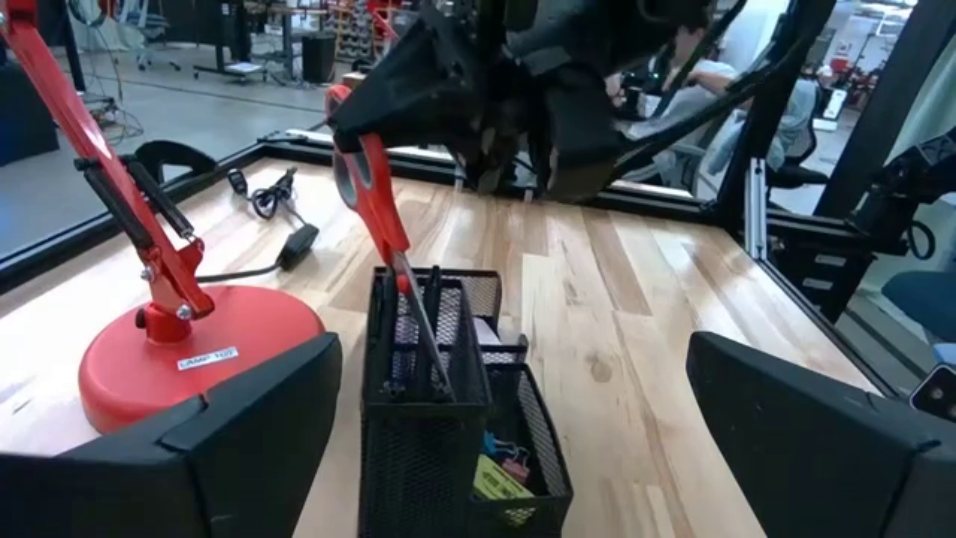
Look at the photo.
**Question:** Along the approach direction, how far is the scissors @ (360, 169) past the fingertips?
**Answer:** Estimated 158 mm.

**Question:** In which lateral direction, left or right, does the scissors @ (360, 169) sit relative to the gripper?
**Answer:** I'm going with left.

